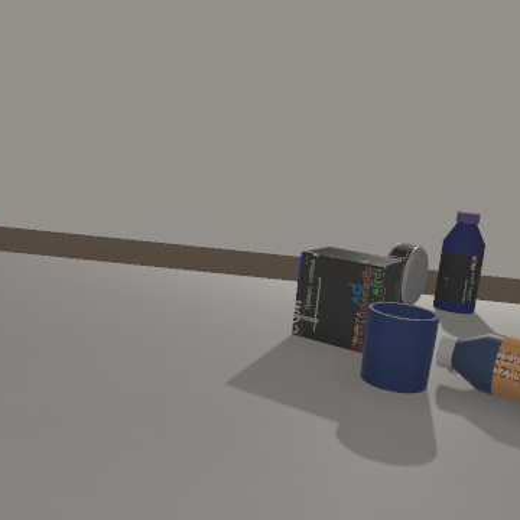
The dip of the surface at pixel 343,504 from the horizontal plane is 0°.
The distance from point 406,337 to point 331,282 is 13 cm.
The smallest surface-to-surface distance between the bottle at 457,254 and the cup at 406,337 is 30 cm.
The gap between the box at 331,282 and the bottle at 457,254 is 21 cm.
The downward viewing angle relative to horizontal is 10°.
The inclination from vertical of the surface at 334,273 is 0°.
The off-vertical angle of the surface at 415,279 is 0°.
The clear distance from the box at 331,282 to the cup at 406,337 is 4 cm.
